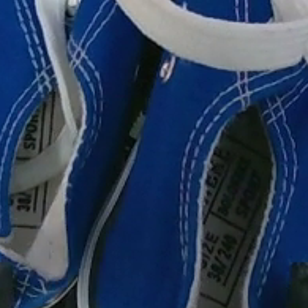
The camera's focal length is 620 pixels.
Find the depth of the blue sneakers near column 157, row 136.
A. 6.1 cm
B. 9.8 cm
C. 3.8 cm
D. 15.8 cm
D
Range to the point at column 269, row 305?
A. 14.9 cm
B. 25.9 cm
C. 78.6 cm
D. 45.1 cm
A
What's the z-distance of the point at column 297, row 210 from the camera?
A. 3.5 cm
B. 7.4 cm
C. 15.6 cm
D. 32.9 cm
C
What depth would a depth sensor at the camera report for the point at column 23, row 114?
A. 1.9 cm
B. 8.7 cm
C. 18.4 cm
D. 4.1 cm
C
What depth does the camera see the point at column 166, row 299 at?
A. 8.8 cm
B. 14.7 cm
B
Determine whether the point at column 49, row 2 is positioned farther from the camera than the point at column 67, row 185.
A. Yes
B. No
A
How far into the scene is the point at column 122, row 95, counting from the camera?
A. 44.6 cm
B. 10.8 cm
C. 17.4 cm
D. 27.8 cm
C
